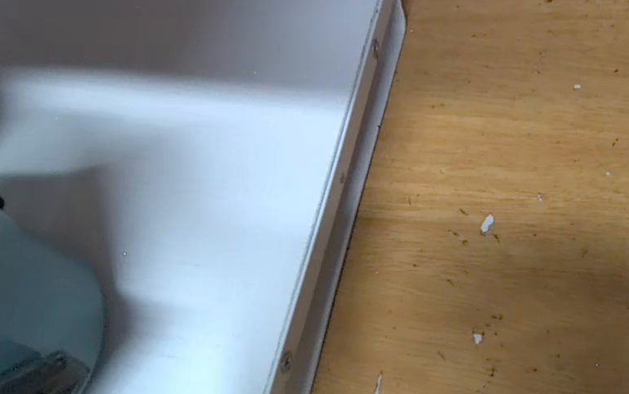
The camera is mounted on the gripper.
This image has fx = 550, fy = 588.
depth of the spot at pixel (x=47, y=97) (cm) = 27.6
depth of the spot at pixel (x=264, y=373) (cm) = 19.0
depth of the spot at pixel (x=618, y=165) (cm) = 21.3
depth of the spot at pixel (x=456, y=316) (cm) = 21.2
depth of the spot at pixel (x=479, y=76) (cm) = 25.0
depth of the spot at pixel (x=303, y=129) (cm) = 22.5
